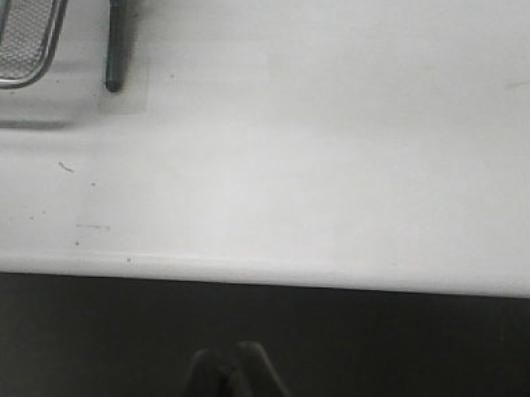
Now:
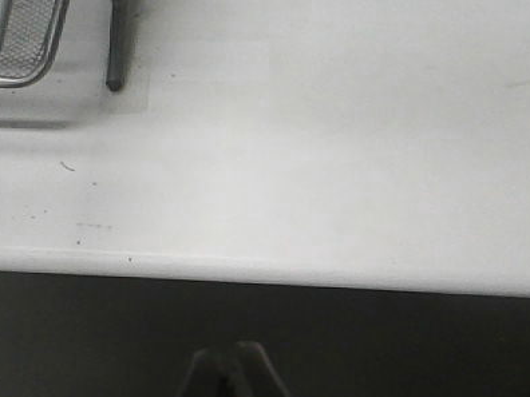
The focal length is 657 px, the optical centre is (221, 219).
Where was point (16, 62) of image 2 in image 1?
[14, 62]
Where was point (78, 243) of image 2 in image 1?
[76, 244]
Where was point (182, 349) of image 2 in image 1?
[182, 349]
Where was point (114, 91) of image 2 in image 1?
[113, 91]
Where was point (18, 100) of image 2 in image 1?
[16, 101]
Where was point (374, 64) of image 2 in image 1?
[373, 64]
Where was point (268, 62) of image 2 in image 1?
[267, 62]
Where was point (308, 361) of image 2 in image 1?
[307, 361]
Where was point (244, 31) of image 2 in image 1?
[243, 31]
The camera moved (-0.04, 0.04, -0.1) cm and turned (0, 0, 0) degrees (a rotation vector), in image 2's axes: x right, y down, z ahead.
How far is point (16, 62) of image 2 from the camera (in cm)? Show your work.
Match in image 1: (14, 62)
Lens distortion: small
With the camera's turn undone = (14, 62) rotated by (0, 0, 0) degrees = (14, 62)
Parallax in x = 14 - 16 = -2 px, too small to triangulate
Depth ≈ 37.6 cm
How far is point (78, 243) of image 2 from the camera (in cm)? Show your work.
Match in image 1: (76, 244)
Lens distortion: small
With the camera's turn undone = (76, 244) rotated by (0, 0, 0) degrees = (76, 244)
Parallax in x = 76 - 78 = -2 px, too small to triangulate
Depth ≈ 37.7 cm
